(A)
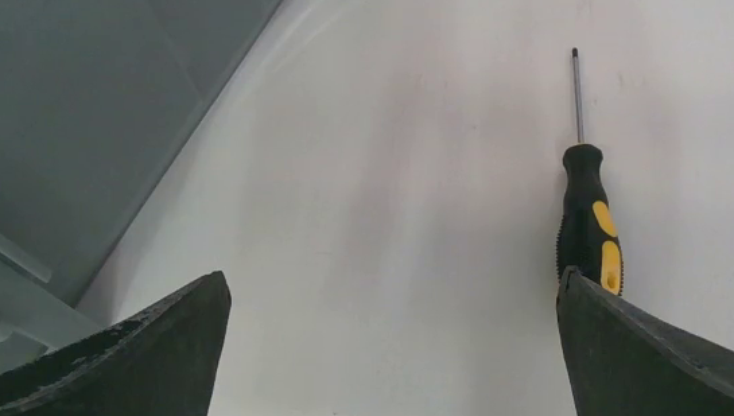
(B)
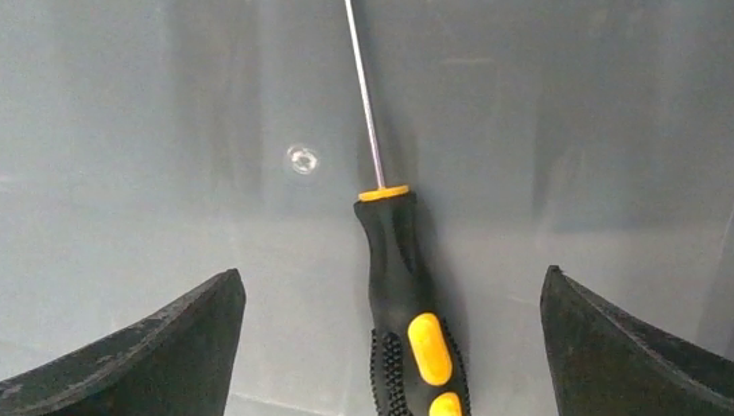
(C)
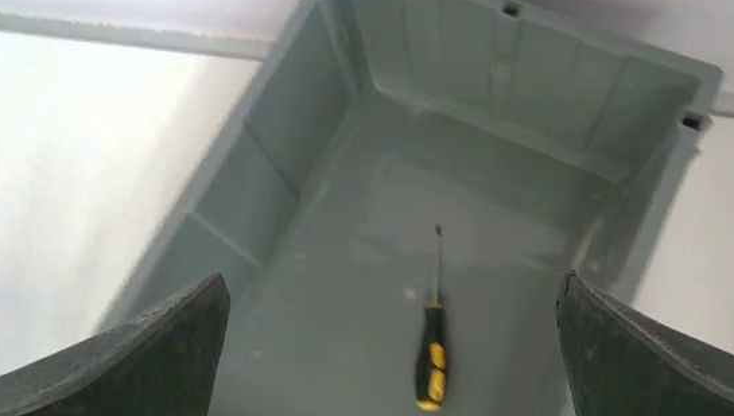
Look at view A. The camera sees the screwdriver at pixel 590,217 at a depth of 0.235 m.
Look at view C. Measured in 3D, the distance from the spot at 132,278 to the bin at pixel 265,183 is 0.130 m.
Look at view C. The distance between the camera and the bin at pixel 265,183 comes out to 0.465 m.
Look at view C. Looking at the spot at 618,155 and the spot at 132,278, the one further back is the spot at 618,155.
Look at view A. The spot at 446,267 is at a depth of 0.255 m.
